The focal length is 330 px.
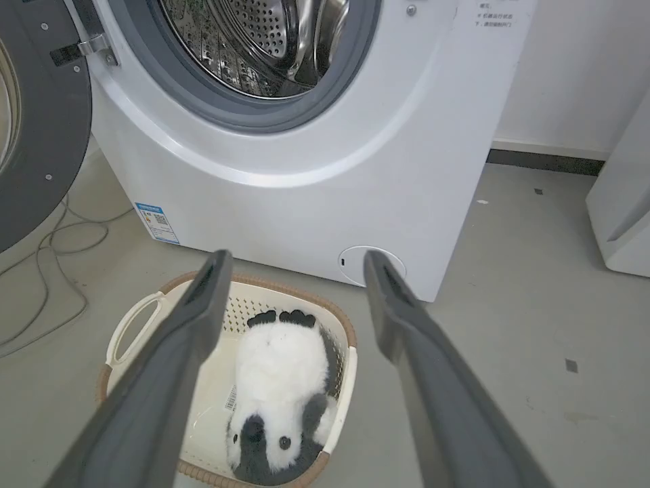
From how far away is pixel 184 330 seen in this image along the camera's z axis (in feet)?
0.253

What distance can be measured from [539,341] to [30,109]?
2.662ft

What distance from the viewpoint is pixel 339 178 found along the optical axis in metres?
0.455

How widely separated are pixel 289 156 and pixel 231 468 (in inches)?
16.12

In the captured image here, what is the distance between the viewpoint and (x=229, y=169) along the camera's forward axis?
0.519 metres

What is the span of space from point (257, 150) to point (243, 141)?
24mm

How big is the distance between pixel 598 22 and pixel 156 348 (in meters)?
0.917

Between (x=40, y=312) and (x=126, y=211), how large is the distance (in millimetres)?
323

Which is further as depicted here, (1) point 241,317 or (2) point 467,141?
(1) point 241,317

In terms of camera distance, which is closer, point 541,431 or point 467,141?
point 467,141

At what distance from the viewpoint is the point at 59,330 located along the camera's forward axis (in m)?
0.602

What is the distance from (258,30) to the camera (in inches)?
27.68

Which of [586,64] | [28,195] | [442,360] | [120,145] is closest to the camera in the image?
[442,360]

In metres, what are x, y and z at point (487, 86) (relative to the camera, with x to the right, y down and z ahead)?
(0.154, -0.151, 0.330)

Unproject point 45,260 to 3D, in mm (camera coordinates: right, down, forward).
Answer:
(-681, 41, 736)

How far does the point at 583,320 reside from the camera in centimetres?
59.9

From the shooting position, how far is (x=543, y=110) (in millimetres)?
790

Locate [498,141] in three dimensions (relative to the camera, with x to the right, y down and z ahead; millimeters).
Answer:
(428, -256, 865)

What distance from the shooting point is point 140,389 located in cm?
6.2

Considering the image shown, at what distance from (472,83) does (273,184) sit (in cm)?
28.4

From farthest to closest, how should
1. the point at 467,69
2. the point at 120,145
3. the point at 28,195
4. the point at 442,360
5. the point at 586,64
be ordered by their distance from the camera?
the point at 586,64
the point at 120,145
the point at 28,195
the point at 467,69
the point at 442,360

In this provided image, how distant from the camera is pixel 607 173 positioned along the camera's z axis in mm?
693

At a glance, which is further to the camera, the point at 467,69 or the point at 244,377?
the point at 244,377
